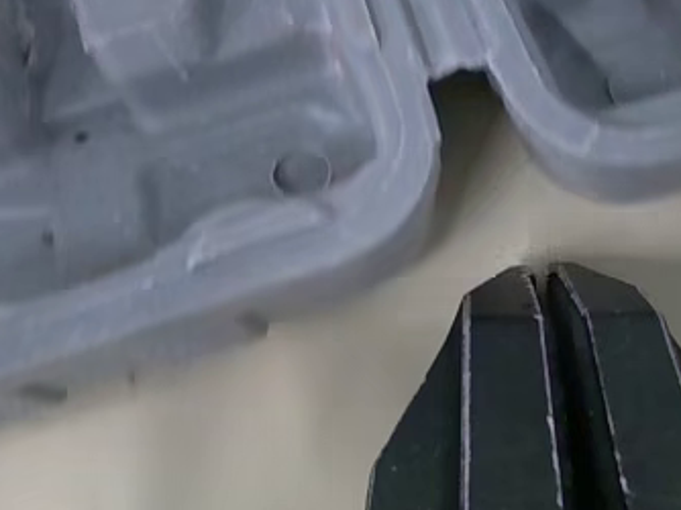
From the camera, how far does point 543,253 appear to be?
10.0cm

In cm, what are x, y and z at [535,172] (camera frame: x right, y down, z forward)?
(2.5, -1.1, 10.3)

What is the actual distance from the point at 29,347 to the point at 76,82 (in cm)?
4.2

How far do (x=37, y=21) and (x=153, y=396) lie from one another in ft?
0.185

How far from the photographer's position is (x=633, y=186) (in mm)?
85

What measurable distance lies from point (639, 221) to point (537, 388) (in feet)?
0.130

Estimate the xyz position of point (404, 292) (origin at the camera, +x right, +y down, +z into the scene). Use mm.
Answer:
(8, 5, 103)

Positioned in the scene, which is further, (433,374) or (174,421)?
(174,421)

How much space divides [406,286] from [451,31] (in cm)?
3.2

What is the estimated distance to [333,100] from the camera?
108mm

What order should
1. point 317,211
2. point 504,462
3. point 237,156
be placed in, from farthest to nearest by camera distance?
1. point 237,156
2. point 317,211
3. point 504,462

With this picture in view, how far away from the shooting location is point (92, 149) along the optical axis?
11.5 cm

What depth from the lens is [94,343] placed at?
0.090 metres

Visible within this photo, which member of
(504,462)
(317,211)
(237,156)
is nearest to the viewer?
(504,462)

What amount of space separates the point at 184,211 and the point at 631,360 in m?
0.062

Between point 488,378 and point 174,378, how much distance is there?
0.163ft

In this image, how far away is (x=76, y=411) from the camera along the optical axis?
107 mm

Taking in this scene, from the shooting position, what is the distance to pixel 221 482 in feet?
0.326

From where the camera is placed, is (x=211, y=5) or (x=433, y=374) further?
(x=211, y=5)

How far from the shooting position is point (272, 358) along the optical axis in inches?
4.07

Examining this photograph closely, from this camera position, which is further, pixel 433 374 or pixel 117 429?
pixel 117 429

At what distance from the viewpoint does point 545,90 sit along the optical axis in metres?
0.088

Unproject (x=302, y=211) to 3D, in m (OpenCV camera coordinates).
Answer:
(-0.004, -0.005, 0.089)
